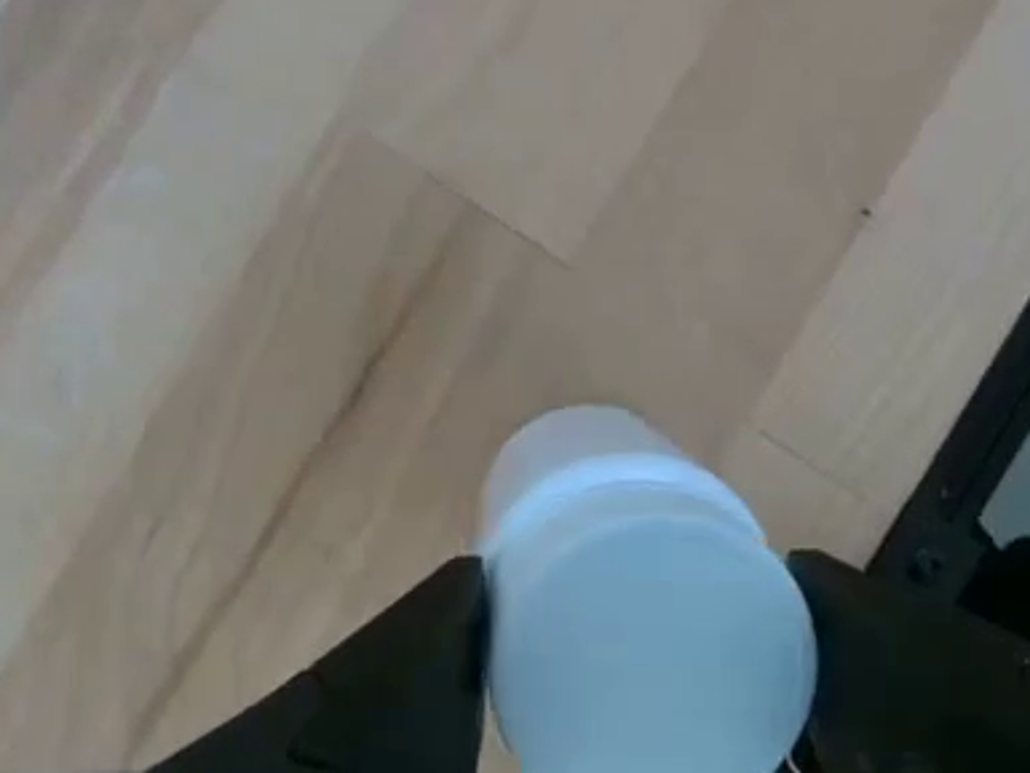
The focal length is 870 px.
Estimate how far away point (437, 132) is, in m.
0.143
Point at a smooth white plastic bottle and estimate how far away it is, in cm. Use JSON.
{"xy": [654, 640], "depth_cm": 9.0}
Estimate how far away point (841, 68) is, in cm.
16.0
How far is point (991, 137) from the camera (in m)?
0.171
